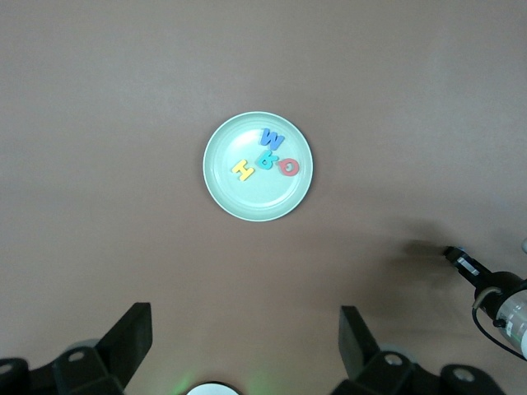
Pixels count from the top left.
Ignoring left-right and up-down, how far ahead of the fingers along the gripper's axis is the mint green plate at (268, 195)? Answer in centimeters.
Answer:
44.7 centimeters
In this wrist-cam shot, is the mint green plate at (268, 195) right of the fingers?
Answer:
yes
